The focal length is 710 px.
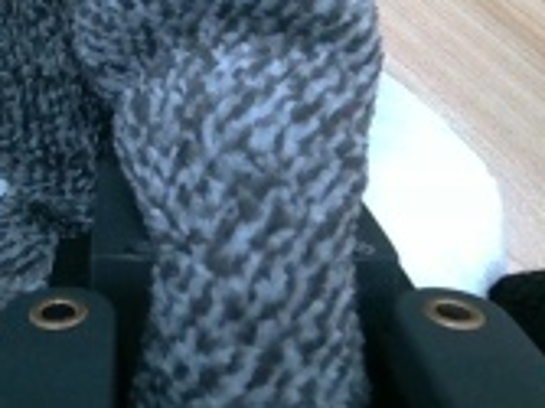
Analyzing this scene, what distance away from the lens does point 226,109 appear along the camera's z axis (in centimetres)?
7.2

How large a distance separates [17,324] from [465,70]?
0.196 meters

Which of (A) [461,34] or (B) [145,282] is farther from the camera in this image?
(A) [461,34]

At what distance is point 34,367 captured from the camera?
63mm

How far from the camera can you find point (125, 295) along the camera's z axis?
3.01 inches

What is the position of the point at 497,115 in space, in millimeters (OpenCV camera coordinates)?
(68, -27, 230)

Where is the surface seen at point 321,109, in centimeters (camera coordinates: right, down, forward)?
(0.5, -1.0, 7.4)

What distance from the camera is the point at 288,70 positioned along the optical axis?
0.074 meters

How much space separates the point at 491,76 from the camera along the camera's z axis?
235 millimetres

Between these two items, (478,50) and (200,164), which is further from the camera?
(478,50)

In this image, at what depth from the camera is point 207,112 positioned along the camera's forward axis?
0.073 metres

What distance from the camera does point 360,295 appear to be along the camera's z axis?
0.084m

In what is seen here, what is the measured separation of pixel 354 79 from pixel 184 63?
18mm

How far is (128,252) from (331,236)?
0.071 feet

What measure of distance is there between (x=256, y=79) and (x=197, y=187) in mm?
13

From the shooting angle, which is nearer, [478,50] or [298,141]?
[298,141]

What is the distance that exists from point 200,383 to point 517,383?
28 millimetres

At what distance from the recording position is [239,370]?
69 millimetres

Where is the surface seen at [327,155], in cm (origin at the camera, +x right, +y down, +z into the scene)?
(0.5, -0.5, 7.4)

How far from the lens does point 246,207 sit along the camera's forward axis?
0.071 m

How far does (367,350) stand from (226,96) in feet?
0.105
